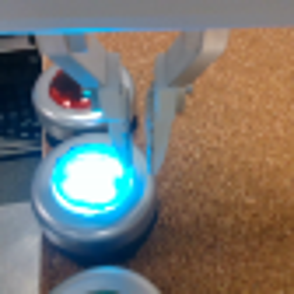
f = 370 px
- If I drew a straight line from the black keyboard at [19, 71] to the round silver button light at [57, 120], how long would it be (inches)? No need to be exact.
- 69 inches
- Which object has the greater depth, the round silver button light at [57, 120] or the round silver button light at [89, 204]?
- the round silver button light at [57, 120]
